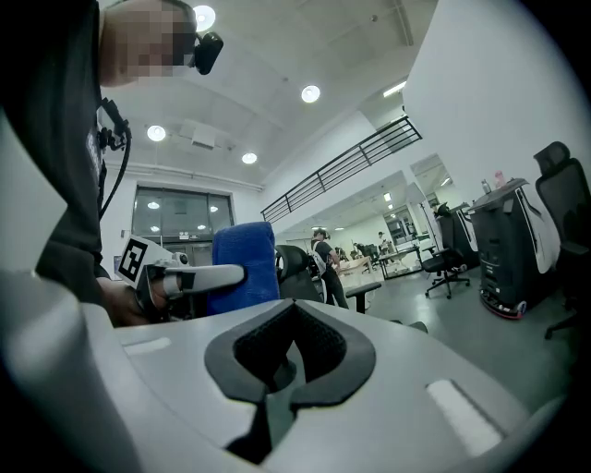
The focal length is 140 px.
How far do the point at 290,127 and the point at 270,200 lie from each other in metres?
2.980

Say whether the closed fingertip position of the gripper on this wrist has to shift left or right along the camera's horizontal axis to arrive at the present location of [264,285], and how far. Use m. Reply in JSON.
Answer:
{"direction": "left", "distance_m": 0.034}

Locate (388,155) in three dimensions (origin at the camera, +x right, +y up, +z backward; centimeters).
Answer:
(228.4, 184.2, -285.6)

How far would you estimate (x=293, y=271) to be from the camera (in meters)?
0.723

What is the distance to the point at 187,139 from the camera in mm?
3159

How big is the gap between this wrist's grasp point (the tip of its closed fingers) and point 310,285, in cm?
81.3

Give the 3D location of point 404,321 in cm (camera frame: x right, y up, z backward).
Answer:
(131.1, -109.6, -125.4)

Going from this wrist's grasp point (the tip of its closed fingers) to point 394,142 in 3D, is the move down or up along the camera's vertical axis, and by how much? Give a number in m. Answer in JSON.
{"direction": "up", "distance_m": 2.319}

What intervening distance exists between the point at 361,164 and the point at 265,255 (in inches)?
163.17

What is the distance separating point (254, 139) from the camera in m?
4.123

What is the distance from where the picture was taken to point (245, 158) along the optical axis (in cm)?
431.1

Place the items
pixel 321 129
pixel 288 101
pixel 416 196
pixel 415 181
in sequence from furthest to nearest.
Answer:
pixel 321 129
pixel 288 101
pixel 415 181
pixel 416 196

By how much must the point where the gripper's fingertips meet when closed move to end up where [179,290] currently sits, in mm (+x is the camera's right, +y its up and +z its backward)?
(-128, -17, -21)

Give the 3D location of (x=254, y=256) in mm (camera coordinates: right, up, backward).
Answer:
(-55, -35, -178)

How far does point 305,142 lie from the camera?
4427 mm

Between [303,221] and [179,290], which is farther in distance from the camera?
[303,221]

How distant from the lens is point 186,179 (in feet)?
13.461

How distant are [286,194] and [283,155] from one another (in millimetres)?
1604

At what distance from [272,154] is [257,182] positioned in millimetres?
1642

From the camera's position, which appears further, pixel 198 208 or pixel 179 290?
pixel 198 208

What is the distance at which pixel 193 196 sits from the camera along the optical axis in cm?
447.6

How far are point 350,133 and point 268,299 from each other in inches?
192.45

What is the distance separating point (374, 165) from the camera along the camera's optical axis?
3121mm

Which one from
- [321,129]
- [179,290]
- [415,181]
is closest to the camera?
[179,290]

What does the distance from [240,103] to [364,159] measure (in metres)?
3.718

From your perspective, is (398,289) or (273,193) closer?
(398,289)

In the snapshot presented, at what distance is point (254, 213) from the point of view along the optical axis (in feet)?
19.344
